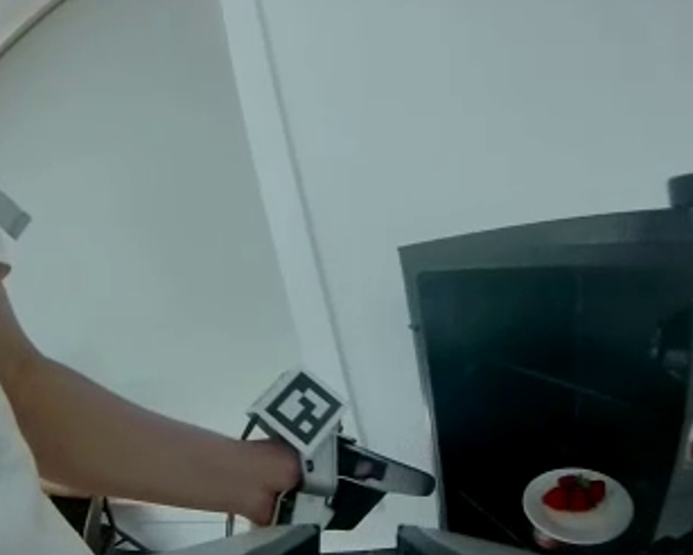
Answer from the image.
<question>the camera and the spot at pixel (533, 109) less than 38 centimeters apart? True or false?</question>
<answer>False</answer>
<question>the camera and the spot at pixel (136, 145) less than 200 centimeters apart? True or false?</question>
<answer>True</answer>
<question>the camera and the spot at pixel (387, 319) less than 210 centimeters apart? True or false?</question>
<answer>True</answer>
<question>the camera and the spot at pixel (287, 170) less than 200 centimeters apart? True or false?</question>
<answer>True</answer>
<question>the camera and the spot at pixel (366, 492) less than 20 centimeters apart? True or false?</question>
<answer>False</answer>
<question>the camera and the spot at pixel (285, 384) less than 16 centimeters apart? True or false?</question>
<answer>False</answer>
